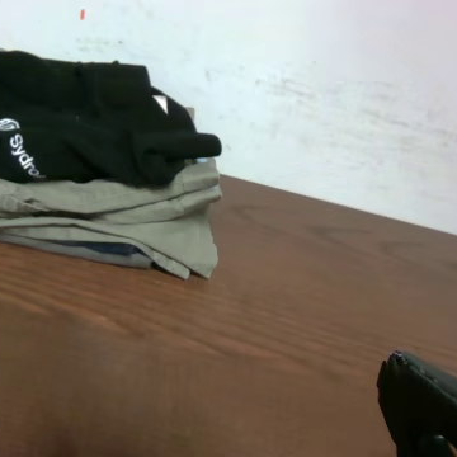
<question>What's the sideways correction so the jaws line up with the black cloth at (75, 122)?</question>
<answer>left 10.2 centimetres</answer>
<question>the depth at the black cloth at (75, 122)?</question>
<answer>37.8 centimetres</answer>
